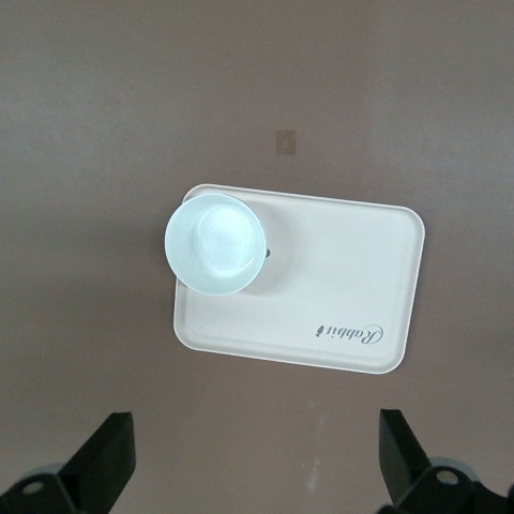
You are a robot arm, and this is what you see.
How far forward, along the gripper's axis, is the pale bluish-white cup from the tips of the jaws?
36.6 centimetres
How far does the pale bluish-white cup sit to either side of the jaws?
7.8 centimetres to the left
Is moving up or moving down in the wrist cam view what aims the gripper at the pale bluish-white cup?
up
